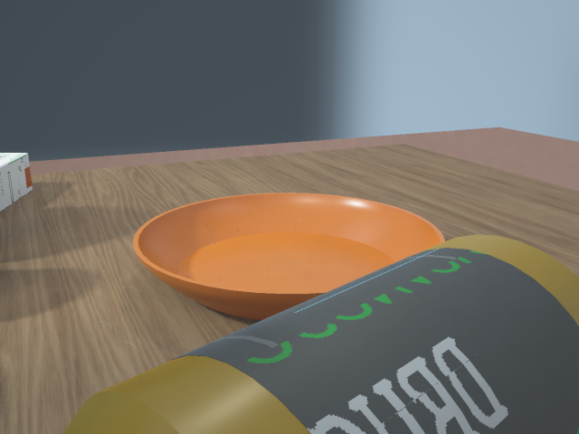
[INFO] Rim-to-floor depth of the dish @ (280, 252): 19 mm
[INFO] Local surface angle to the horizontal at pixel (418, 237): 50°
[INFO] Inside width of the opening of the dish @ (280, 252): 144 mm
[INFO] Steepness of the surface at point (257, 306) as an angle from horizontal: 48°
